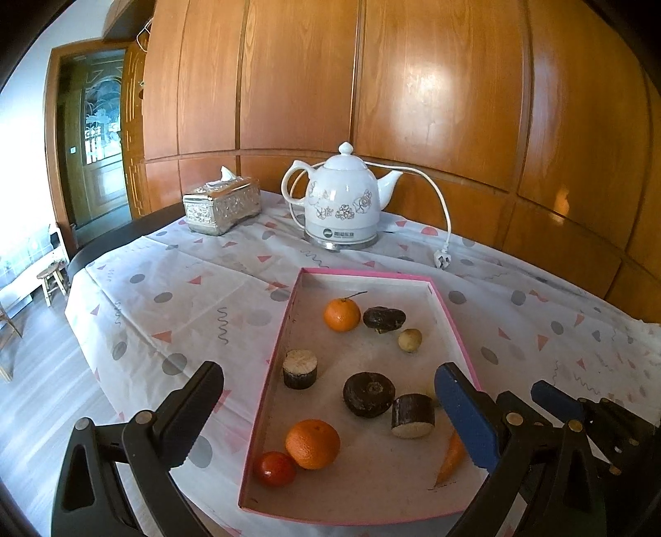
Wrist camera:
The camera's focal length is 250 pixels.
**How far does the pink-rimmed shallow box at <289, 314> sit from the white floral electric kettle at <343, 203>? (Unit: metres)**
0.23 m

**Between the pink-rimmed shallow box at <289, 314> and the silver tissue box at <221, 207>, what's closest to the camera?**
the pink-rimmed shallow box

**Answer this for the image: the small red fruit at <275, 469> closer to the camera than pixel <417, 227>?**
yes

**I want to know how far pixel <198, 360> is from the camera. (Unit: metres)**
0.23 m

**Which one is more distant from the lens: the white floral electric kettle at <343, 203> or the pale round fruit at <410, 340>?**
the white floral electric kettle

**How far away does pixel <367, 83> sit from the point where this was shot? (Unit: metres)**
0.42 m

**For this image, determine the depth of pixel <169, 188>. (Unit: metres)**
0.91 m

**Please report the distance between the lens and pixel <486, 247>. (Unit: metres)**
0.46 m

